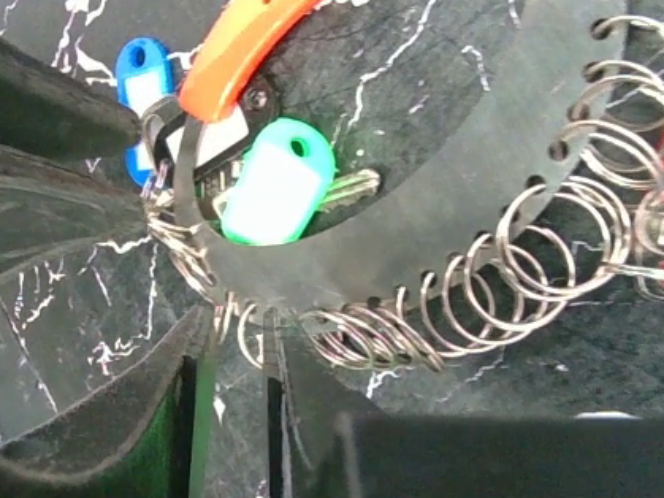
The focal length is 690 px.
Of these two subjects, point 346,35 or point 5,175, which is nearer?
point 5,175

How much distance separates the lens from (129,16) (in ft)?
0.717

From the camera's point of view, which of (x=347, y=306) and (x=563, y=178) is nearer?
(x=563, y=178)

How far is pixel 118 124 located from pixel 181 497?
0.414 feet

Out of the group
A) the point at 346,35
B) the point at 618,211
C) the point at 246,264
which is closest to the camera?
the point at 618,211

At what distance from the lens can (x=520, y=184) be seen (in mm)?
154

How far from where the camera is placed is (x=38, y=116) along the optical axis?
7.02 inches

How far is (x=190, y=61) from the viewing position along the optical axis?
0.206 meters

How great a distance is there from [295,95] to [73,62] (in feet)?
0.336

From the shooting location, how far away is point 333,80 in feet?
0.586

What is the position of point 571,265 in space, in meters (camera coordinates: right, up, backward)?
(0.051, -0.004, -0.152)

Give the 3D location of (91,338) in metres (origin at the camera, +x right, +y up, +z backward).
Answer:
(-0.095, -0.035, -0.264)

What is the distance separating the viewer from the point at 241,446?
0.736ft

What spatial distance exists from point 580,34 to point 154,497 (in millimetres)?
121

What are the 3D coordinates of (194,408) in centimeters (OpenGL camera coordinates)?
(-2.1, -2.4, -10.3)

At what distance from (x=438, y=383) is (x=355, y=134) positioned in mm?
67

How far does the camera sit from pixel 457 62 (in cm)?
15.8

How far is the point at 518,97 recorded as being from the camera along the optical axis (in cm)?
15.2

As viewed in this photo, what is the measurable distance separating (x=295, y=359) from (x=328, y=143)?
8.7 centimetres

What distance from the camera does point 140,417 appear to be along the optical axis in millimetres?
82

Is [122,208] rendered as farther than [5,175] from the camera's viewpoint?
Yes

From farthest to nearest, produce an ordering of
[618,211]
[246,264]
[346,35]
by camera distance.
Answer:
[246,264], [346,35], [618,211]

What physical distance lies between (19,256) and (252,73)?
81mm
